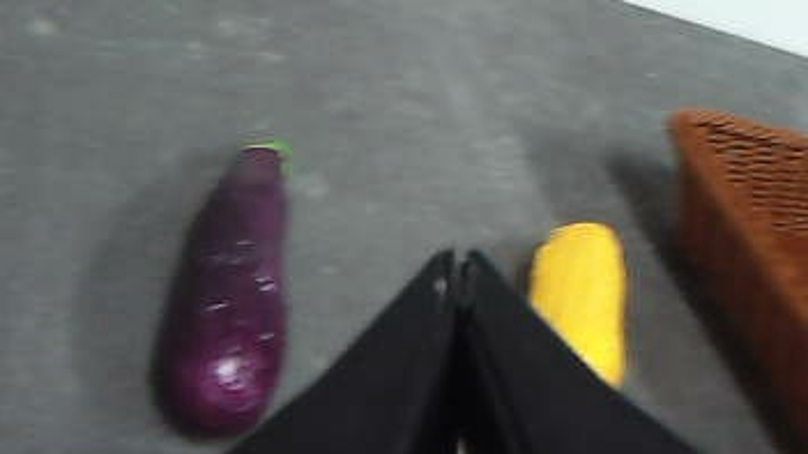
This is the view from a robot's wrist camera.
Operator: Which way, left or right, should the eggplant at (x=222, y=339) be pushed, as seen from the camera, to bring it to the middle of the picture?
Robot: Right.
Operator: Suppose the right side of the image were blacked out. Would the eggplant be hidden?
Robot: No.
